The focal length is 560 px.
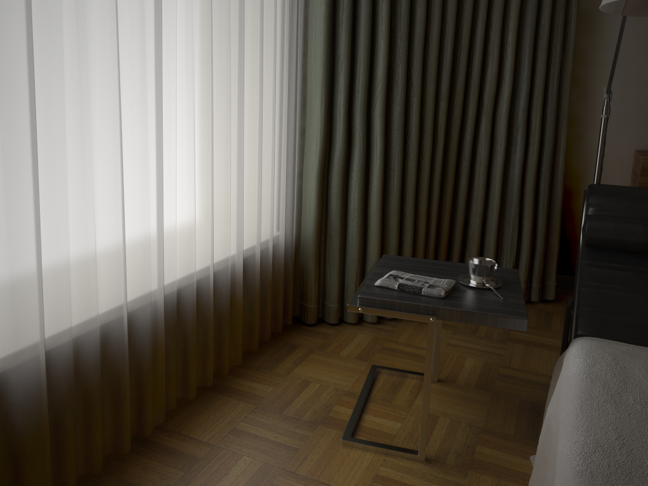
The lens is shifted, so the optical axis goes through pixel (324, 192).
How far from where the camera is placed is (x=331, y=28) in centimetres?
259

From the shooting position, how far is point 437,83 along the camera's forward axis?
282cm

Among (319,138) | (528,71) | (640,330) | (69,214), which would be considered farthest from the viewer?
(528,71)

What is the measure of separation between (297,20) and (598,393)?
1.84 meters

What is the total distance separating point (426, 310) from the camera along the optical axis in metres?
1.73

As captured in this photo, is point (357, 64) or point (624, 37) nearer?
point (357, 64)

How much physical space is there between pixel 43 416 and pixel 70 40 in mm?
957

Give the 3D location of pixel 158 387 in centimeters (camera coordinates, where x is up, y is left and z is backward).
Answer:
(-64, 55, -185)

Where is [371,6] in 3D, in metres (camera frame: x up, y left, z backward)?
(0.85, -0.22, -2.55)

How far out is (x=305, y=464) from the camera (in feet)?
5.76

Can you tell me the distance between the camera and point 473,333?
2772 millimetres

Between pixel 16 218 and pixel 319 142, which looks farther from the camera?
pixel 319 142

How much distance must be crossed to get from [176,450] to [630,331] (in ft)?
5.26

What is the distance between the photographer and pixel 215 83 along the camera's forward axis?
2011mm

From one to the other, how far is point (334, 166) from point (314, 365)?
0.91m

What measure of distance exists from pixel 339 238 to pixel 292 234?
252 millimetres

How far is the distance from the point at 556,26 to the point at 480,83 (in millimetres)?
510

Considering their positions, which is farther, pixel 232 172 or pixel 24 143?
pixel 232 172

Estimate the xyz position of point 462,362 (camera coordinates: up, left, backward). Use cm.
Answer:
(-75, -61, -247)

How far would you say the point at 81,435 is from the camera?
160 cm

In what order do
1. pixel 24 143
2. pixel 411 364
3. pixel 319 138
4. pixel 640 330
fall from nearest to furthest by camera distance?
1. pixel 24 143
2. pixel 640 330
3. pixel 411 364
4. pixel 319 138

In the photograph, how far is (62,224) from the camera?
1432 mm

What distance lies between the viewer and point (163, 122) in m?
1.78
